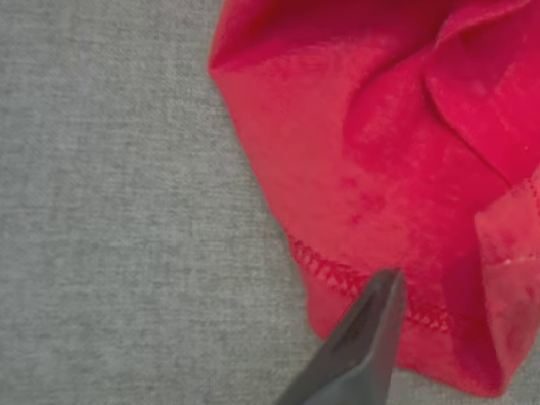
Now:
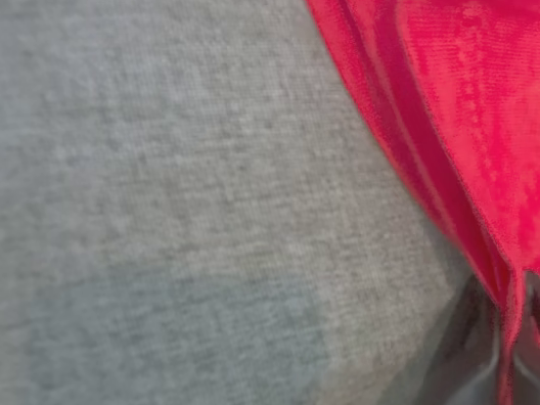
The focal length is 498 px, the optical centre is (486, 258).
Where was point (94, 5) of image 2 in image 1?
out of view
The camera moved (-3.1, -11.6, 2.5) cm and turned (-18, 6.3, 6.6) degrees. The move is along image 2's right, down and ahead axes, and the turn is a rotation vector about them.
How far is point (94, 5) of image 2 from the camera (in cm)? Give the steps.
Match in image 1: out of view, so can't triangulate
Estimated depth ≈ 7.2 cm
